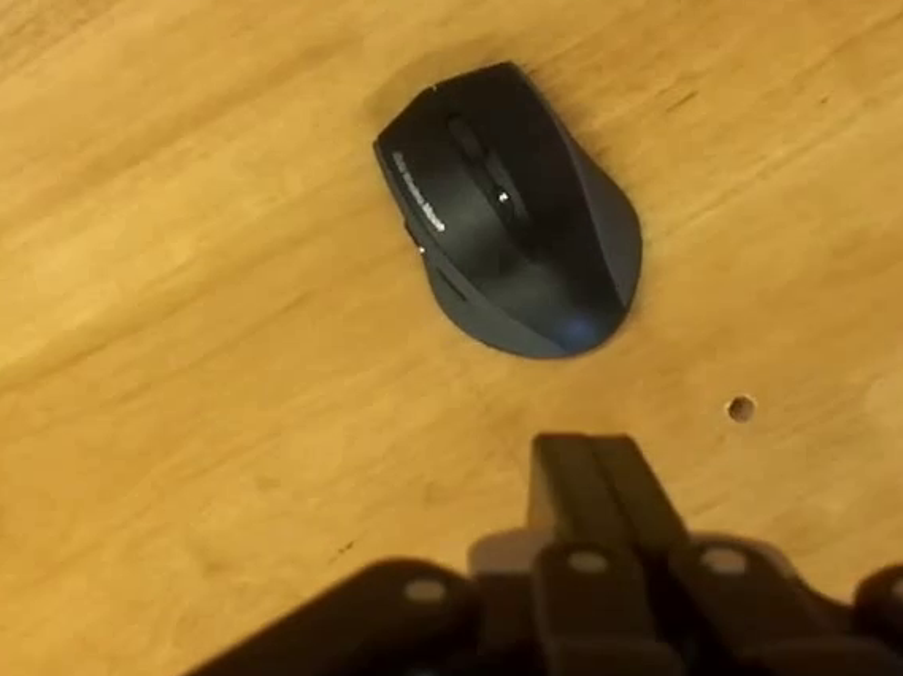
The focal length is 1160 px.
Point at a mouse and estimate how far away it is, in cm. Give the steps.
Location: (513, 222)
Opposite edges: (458, 76), (578, 356)
Size in the image = √((578 - 458)² + (356 - 76)²) = 305 px
Actual size ≈ 10.1 cm
Distance = focal length × actual size / size in the image = 1160 × 10.1 / 305 = 38.4 cm
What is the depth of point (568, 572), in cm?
12.6
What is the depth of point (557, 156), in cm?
36.8
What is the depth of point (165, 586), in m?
0.431
